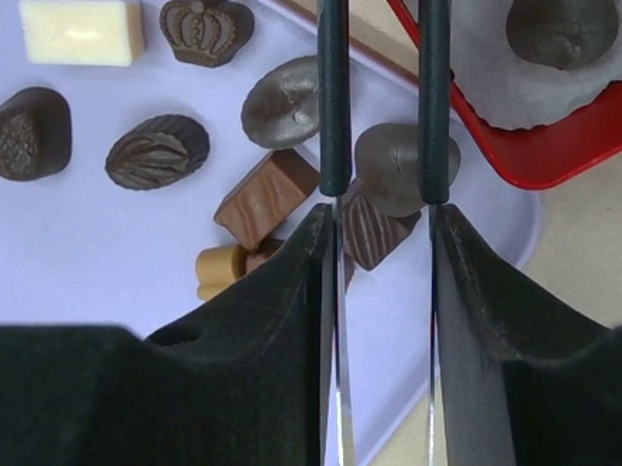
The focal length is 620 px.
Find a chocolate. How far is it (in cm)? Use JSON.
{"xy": [22, 140], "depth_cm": 21.4}
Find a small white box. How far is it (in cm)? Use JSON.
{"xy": [80, 33], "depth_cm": 19.8}
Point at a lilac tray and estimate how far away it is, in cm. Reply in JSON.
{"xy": [89, 245], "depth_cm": 24.2}
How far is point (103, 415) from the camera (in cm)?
3.5
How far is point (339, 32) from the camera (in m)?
0.121
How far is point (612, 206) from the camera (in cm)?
21.9
